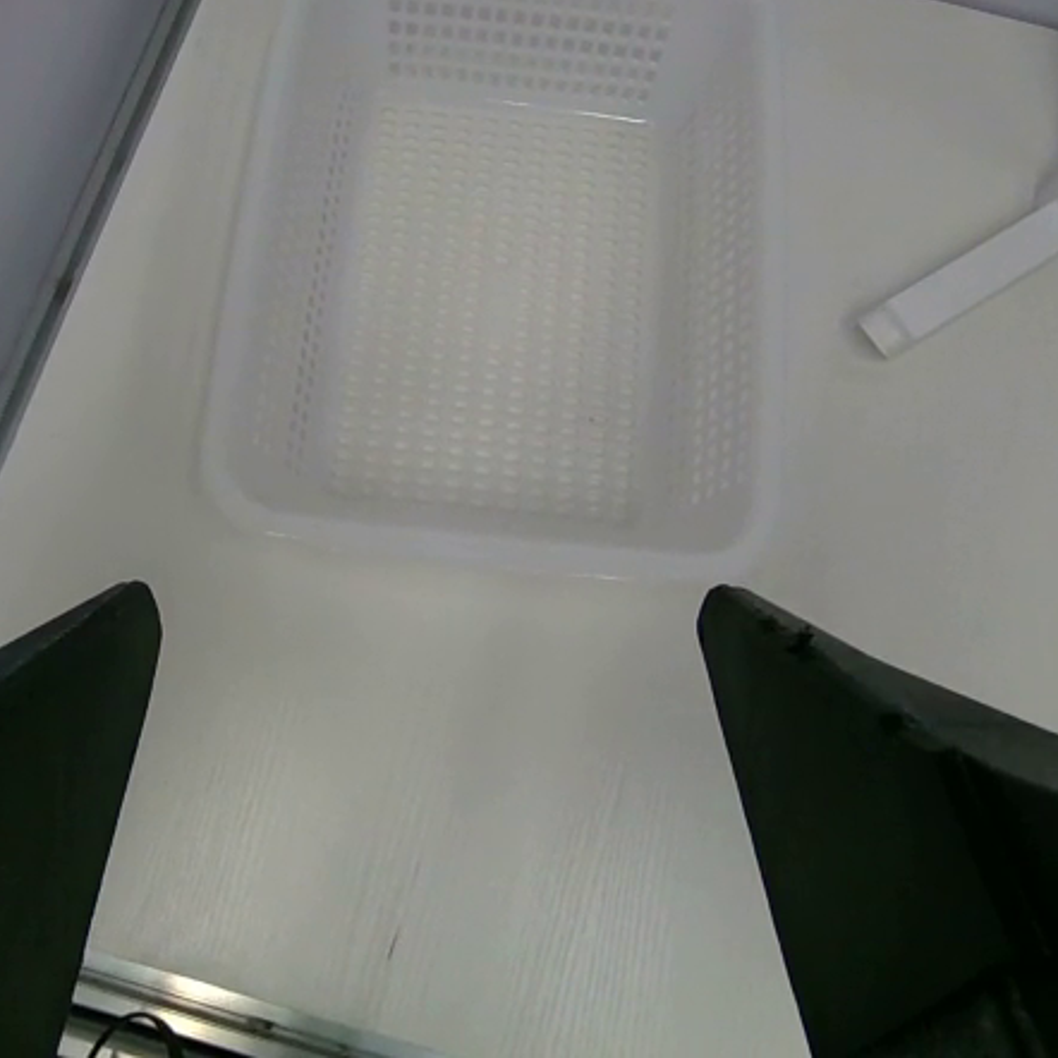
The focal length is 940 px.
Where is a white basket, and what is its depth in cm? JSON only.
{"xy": [501, 333], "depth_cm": 55.2}
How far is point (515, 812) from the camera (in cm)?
48.3
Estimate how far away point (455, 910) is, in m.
0.470
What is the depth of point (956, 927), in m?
0.079
